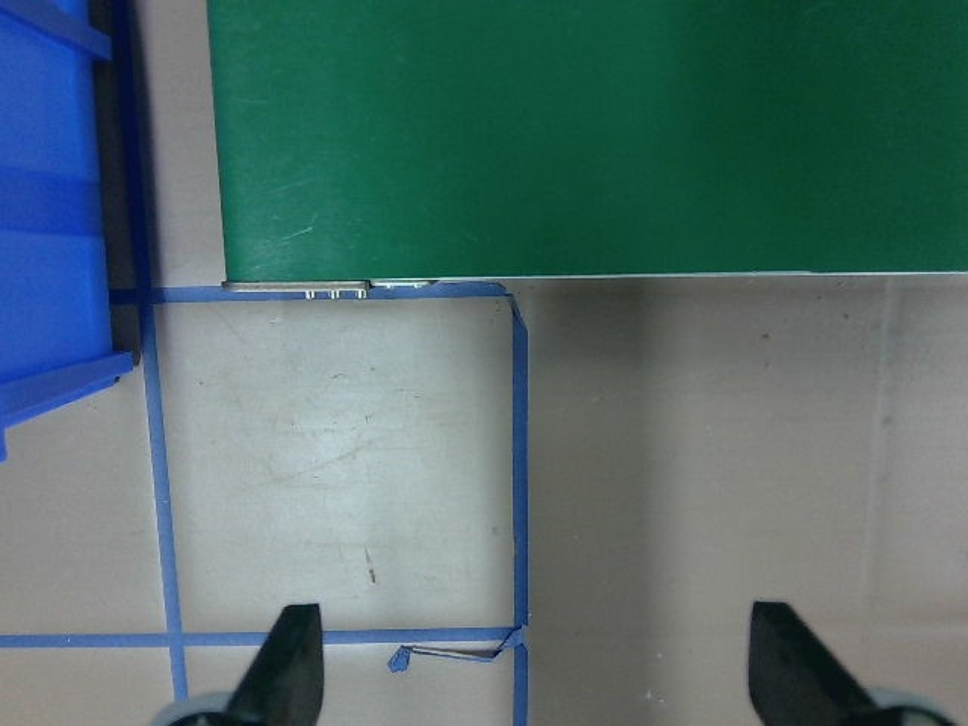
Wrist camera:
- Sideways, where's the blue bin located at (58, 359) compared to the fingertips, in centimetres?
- It comes to 25.4 cm to the left.
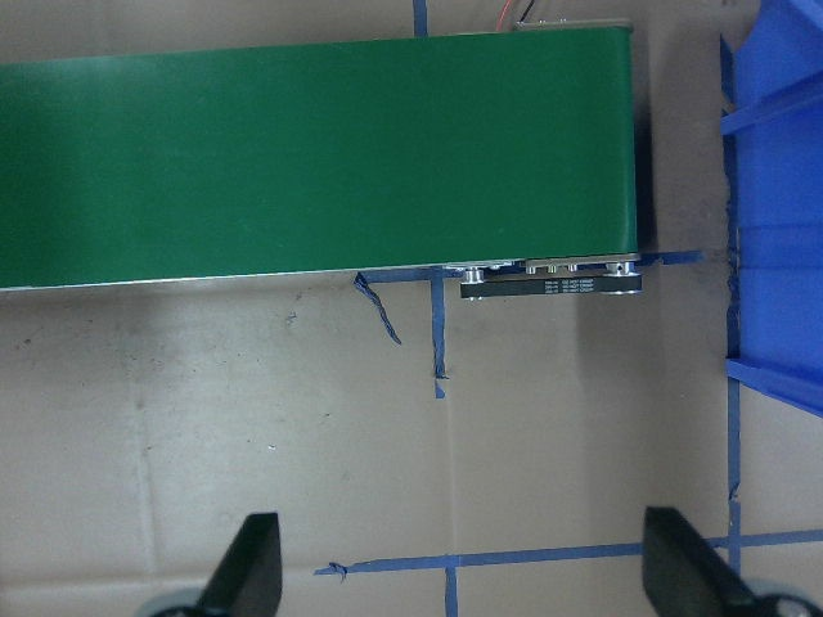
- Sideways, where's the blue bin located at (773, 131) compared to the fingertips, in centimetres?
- It comes to 23.5 cm to the right.
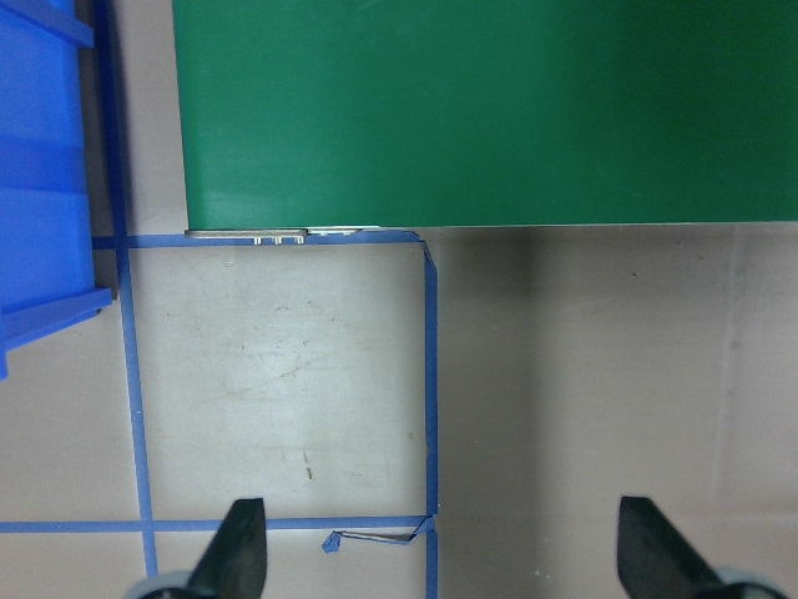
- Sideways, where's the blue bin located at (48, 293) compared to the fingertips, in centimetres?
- It comes to 25.3 cm to the left.
